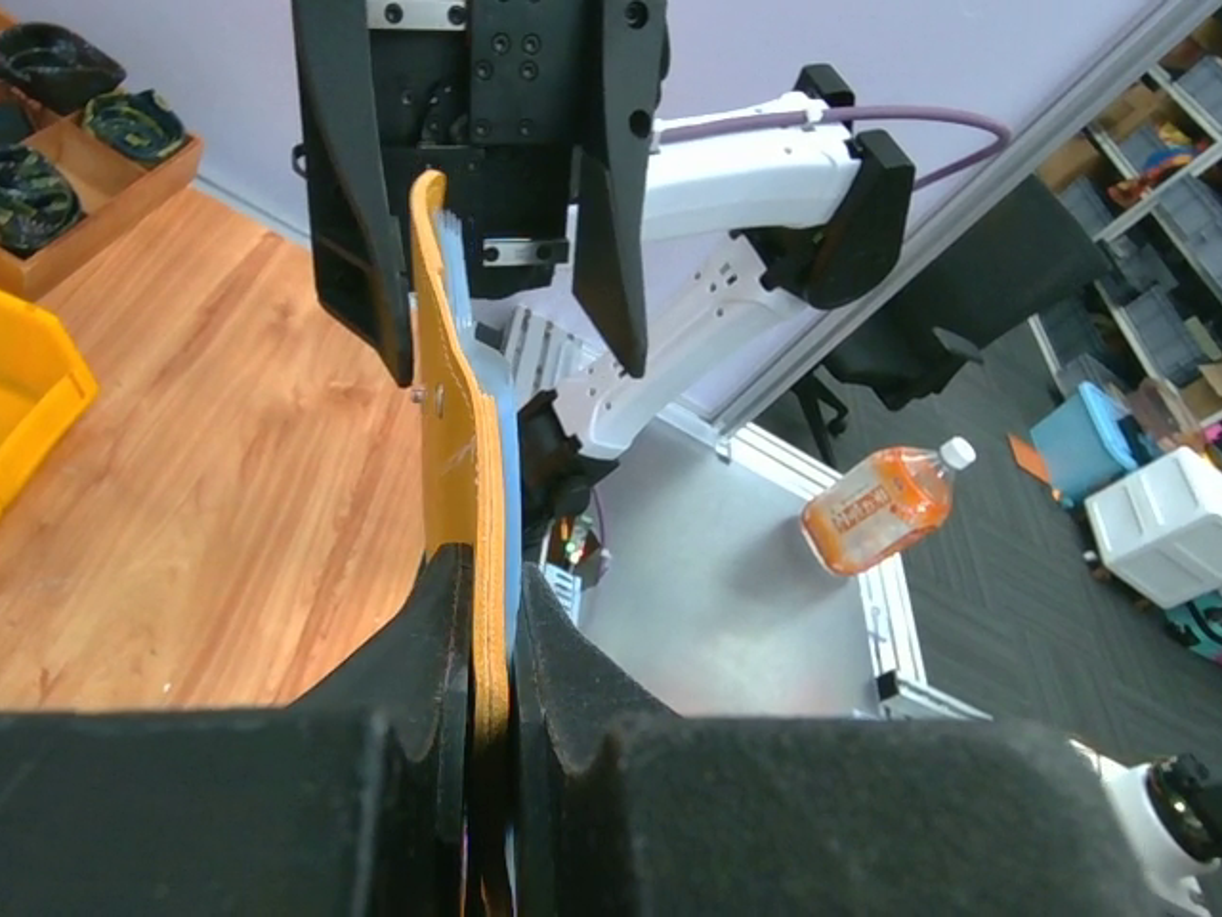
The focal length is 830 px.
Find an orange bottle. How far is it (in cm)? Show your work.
Pixel: (883, 507)
Edge pixels: (814, 551), (971, 446)
Span in the image = √((971 - 814)² + (551 - 446)²) = 189 px
Actual span ≈ 20.3 cm
Distance = focal length · actual span / span in the image = 830 · 20.3 / 189 = 89.1 cm
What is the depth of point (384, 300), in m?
0.233
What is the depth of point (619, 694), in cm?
8.6
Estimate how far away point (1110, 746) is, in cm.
263.9
